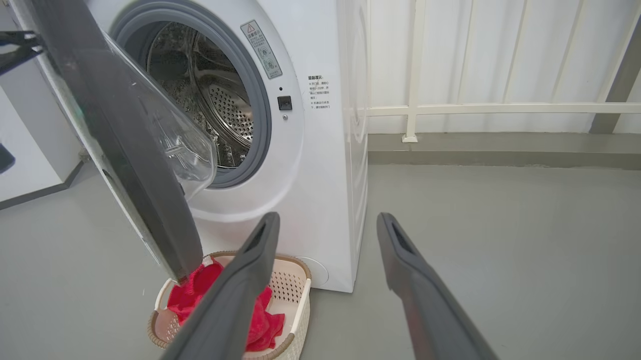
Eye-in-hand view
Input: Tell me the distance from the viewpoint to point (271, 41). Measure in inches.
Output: 14.3 inches
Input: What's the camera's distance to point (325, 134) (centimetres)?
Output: 40.1 centimetres
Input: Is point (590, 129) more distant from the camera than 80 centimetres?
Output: yes
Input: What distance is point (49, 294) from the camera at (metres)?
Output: 0.749 metres
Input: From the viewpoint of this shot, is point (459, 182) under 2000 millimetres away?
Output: yes
